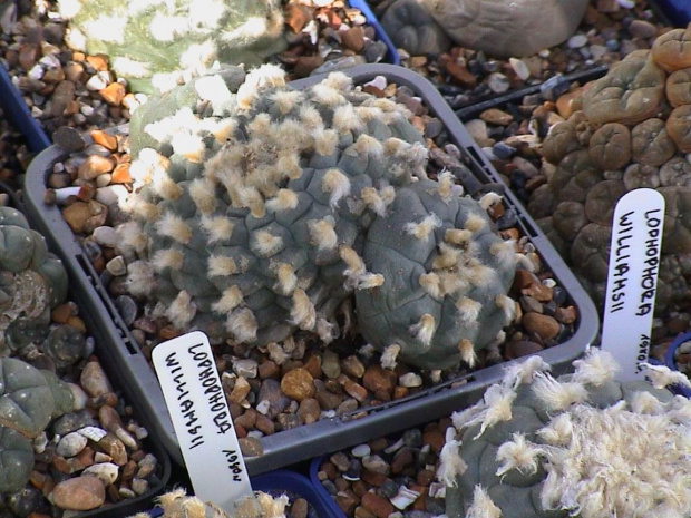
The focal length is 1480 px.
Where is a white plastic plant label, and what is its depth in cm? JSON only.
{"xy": [633, 280], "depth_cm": 37.7}
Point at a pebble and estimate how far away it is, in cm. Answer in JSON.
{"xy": [79, 494], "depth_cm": 36.1}
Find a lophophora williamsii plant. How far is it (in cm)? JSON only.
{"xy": [307, 220], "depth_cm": 36.8}
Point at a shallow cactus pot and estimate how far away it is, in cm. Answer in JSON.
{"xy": [363, 417], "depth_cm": 38.4}
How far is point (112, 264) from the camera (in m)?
0.404
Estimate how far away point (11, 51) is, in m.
0.474
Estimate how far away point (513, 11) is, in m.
0.513
